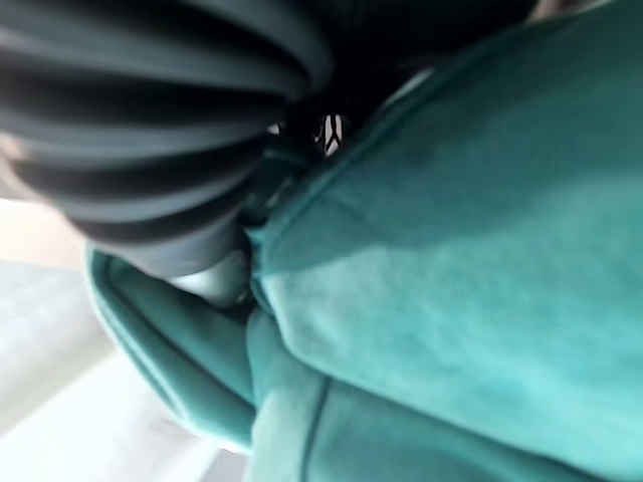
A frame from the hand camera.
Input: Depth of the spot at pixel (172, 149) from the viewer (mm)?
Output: 61 mm
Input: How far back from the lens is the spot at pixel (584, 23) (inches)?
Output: 2.4 in
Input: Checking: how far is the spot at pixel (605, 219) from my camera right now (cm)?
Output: 6.0 cm
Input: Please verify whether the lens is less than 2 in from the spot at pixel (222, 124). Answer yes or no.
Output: no
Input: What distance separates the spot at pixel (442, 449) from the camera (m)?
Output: 0.072 m
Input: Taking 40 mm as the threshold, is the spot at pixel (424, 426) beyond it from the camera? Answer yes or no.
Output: yes
